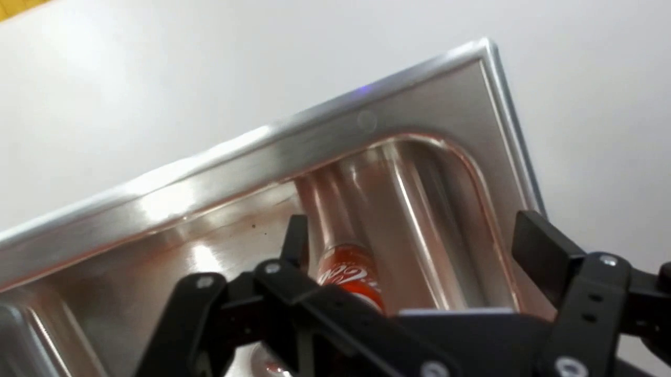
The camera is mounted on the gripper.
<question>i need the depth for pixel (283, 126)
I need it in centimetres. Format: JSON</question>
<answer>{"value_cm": 23.4}</answer>
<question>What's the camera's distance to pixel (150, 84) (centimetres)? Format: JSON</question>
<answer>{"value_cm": 23.1}</answer>
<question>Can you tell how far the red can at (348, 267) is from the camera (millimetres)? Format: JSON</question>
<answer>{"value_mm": 311}</answer>
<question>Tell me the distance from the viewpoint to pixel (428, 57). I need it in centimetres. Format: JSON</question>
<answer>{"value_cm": 22.9}</answer>
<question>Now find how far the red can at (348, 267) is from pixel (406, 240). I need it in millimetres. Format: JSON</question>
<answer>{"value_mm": 69}</answer>
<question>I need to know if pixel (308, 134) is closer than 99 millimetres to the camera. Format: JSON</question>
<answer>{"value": false}</answer>
